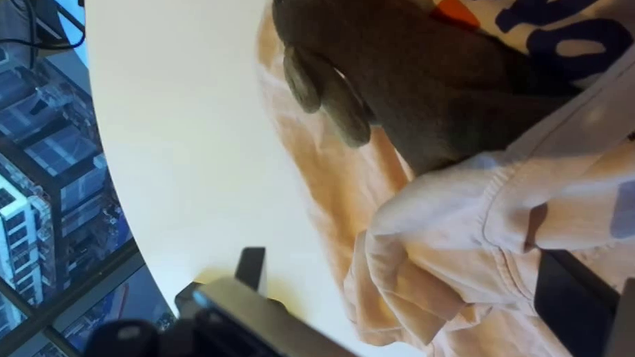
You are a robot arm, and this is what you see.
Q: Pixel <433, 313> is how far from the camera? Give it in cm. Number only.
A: 26.4
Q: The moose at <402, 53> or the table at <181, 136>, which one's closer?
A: moose
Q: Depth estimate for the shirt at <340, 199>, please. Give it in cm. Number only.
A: 33.0
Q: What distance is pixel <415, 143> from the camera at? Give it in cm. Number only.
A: 22.6
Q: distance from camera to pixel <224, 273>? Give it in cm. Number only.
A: 47.5
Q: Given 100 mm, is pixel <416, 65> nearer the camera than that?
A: No
